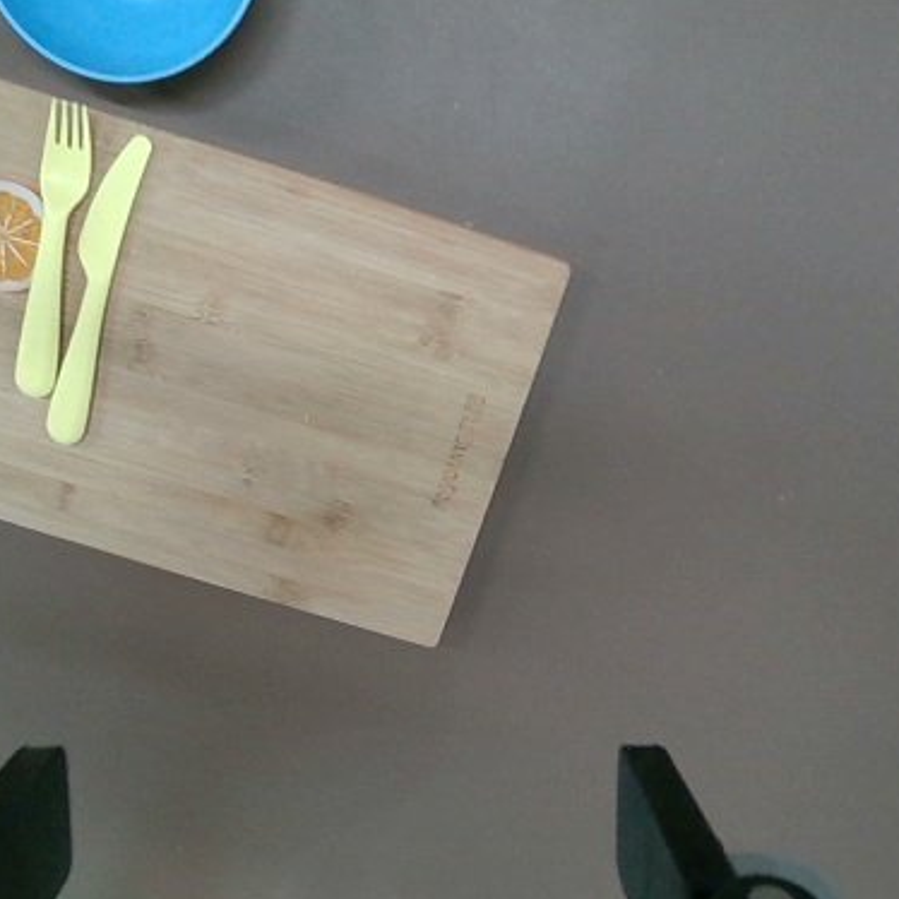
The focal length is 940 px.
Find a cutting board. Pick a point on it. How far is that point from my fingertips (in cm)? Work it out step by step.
Where the fingertips would meet: pixel (345, 766), depth ≈ 16.4 cm
Cutting board: pixel (325, 349), depth ≈ 50.9 cm
Forward = object depth - fingertip depth = 50.9 - 16.4 = 34.5 cm
Right of the fingertips ≈ -3.3 cm
Down from the fingertips ≈ -9.7 cm
Total distance = sqrt(forward^2 + right^2 + down^2) = sqrt(34.5^2 + (-3.3)^2 + (-9.7)^2) = 36.0 cm
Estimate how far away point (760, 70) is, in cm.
48.7
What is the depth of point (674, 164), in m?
0.498
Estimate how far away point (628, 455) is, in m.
0.538
